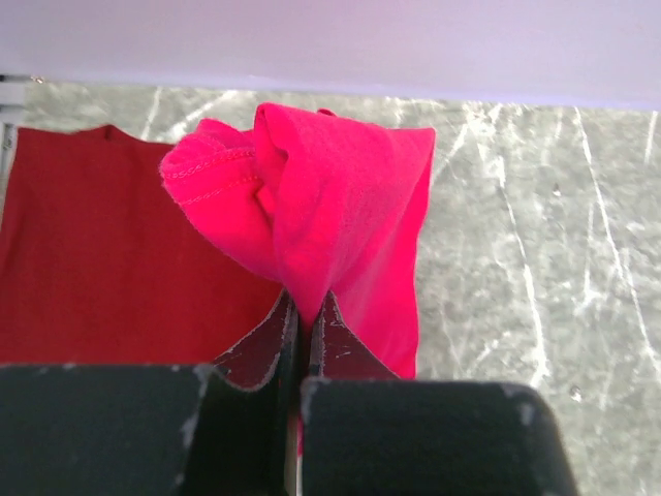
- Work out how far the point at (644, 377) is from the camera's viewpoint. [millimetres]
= 382
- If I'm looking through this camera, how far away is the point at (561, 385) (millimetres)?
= 371
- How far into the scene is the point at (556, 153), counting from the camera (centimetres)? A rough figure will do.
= 41
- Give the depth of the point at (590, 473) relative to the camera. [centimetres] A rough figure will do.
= 36
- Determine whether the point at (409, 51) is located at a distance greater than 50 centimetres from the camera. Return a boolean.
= false
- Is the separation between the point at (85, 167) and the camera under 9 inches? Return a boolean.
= false
